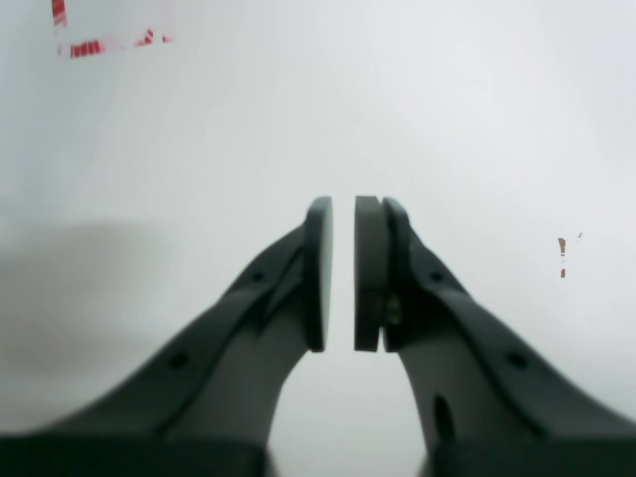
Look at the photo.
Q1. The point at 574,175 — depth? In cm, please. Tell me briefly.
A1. About 19.3 cm.

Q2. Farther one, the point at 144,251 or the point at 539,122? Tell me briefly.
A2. The point at 144,251 is further.

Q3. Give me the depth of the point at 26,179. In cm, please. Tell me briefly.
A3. About 28.2 cm from the camera.

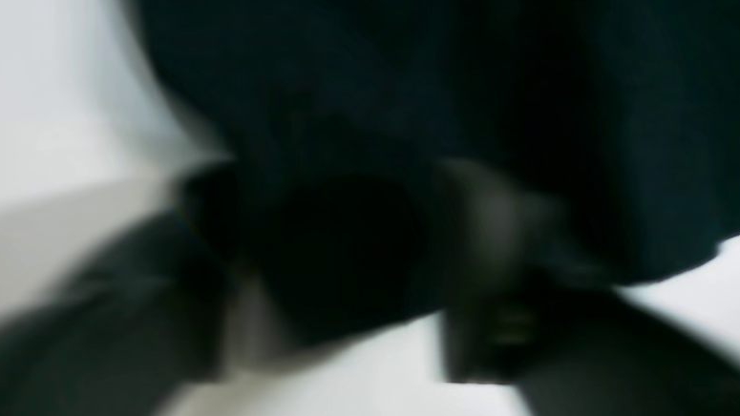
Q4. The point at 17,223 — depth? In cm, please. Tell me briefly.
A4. About 11.0 cm.

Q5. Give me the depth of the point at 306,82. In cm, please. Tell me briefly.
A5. About 11.5 cm from the camera.

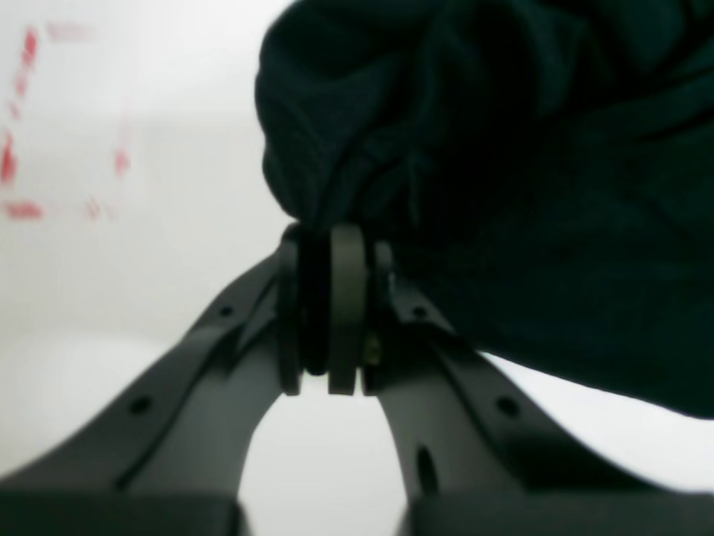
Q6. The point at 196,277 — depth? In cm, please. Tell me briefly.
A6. About 23.3 cm.

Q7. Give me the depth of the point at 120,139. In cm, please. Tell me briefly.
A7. About 25.8 cm from the camera.

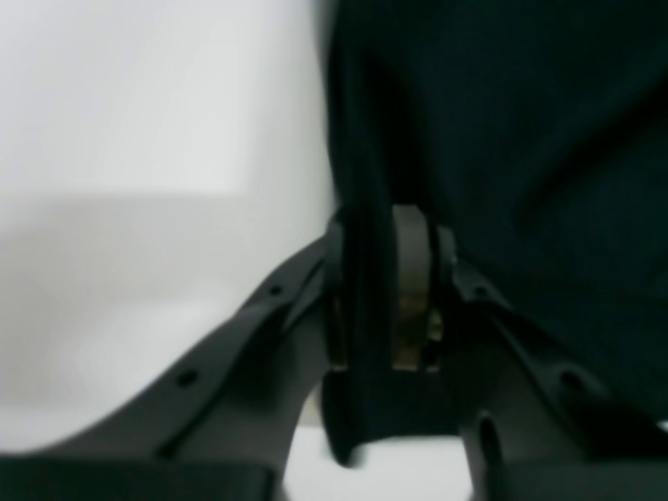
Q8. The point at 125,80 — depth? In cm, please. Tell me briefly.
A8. About 17.0 cm.

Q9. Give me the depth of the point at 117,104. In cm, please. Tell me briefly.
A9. About 17.2 cm from the camera.

